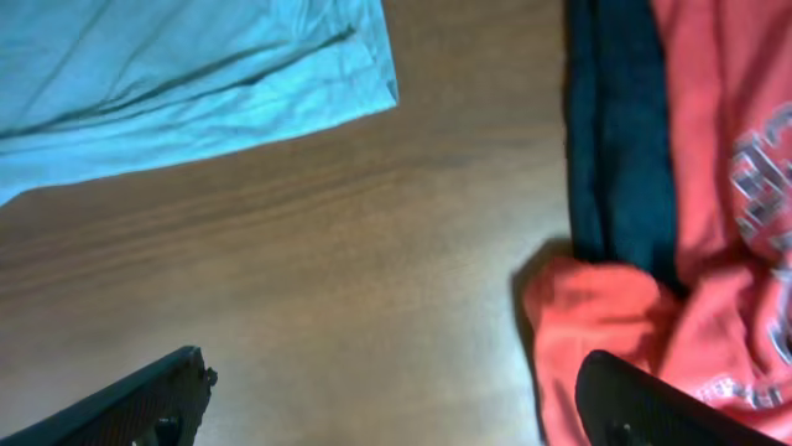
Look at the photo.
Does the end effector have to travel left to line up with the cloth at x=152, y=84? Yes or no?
Yes.
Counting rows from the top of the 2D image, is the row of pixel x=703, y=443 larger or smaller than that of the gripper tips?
Larger.
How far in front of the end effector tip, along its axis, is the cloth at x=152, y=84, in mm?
216 millimeters.
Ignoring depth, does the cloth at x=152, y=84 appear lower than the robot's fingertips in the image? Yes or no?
No.
